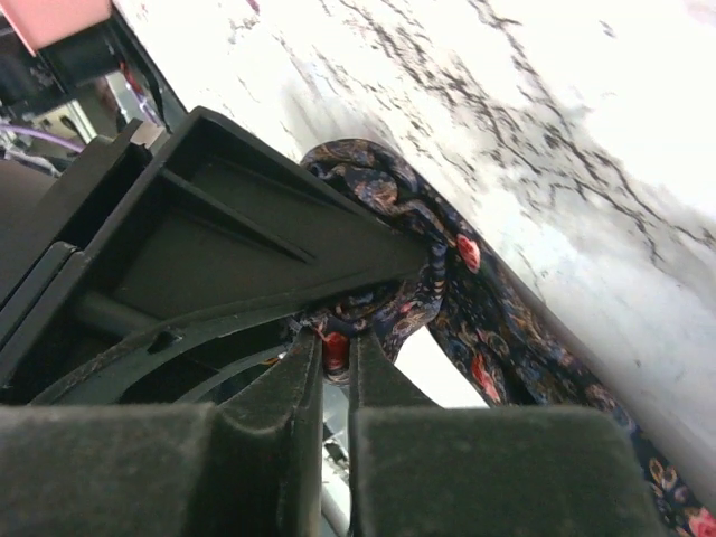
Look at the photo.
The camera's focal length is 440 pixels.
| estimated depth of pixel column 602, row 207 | 8.8 centimetres |
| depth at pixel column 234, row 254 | 12.2 centimetres |
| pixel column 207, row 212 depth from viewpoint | 12.0 centimetres |
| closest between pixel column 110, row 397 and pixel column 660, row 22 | Pixel column 660, row 22 |
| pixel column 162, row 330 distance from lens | 10.3 centimetres |
